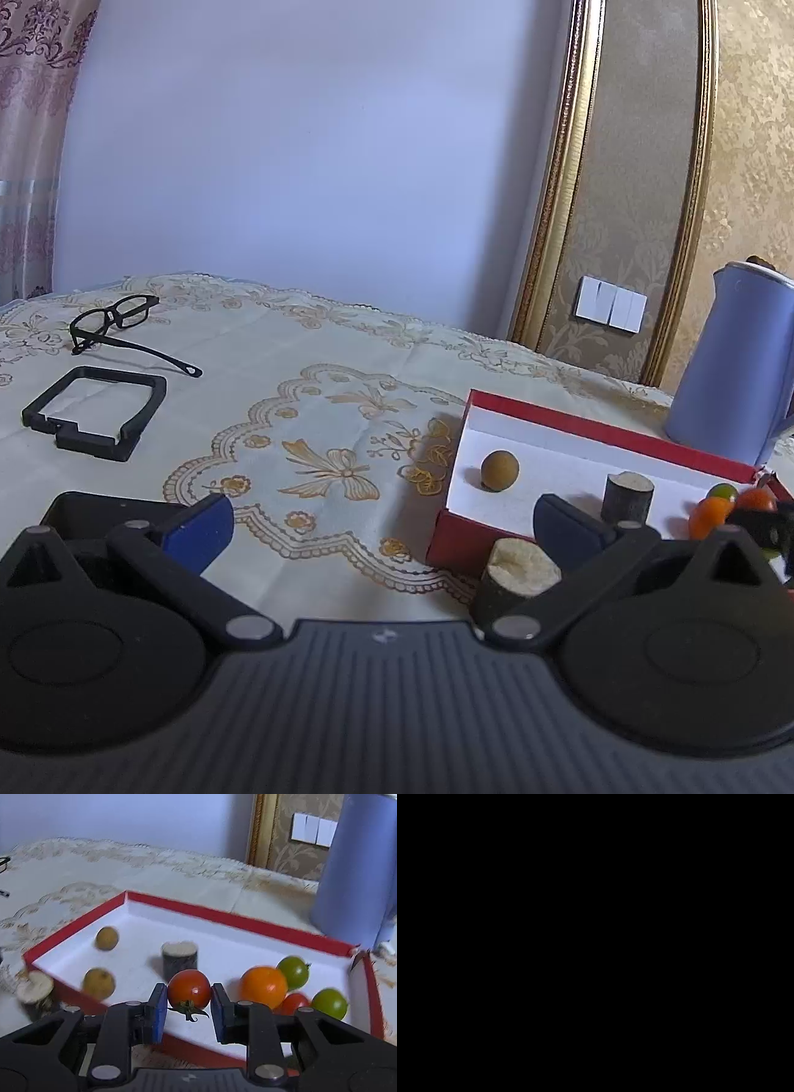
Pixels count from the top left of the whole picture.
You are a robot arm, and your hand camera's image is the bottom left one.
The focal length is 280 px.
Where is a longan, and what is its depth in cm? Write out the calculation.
Pixel: (107, 938)
Opposite edges: (101, 950), (113, 926)
Size in the image = sqrt((113 - 101)**2 + (950 - 926)**2) = 27 px
True size ~ 2.9 cm
Distance = focal length * true size / size in the image = 280 * 2.9 / 27 = 30.1 cm
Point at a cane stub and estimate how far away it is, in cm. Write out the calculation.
Pixel: (179, 960)
Opposite edges: (163, 962), (197, 960)
Size in the image = sqrt((197 - 163)**2 + (962 - 960)**2) = 34 px
True size ~ 3.2 cm
Distance = focal length * true size / size in the image = 280 * 3.2 / 34 = 26.4 cm
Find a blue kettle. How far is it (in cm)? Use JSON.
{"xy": [367, 862], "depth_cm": 30.8}
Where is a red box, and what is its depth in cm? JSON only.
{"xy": [227, 918], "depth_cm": 33.4}
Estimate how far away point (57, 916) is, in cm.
35.9
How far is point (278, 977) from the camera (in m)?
0.232
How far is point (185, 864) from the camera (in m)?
0.614
